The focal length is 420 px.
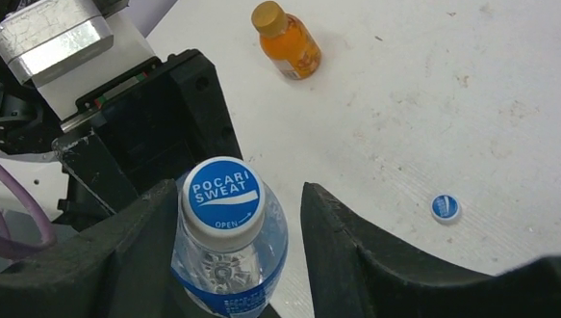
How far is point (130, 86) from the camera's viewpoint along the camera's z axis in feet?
0.672

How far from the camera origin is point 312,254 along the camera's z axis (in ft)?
0.407

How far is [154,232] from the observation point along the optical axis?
108 millimetres

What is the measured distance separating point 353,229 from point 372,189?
0.419 metres

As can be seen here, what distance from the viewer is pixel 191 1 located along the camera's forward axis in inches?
29.68

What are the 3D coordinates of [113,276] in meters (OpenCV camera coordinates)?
(-0.031, 0.021, 0.075)

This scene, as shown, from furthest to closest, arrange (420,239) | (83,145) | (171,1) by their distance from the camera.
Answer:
(171,1)
(420,239)
(83,145)

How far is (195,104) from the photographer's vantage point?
0.706ft

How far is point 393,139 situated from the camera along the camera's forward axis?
1.696 feet

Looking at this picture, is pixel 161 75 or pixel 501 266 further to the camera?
pixel 501 266

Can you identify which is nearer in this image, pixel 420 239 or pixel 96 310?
pixel 96 310

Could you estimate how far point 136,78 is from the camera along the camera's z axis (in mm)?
211

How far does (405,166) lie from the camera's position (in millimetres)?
501

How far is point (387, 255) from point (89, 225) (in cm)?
50.8

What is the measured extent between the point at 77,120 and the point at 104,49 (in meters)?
0.043

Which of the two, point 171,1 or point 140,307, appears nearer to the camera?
point 140,307

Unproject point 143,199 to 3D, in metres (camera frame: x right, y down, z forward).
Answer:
(-0.039, 0.012, 0.118)

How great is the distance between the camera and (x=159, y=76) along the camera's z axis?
20.7cm

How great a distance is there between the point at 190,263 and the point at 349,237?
101mm

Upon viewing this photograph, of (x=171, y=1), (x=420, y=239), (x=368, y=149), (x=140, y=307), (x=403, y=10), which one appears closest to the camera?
(x=140, y=307)

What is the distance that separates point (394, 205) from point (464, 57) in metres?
0.199

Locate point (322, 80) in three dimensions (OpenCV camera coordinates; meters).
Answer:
(0.058, -0.110, 0.584)

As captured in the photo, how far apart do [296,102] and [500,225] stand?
0.287 metres
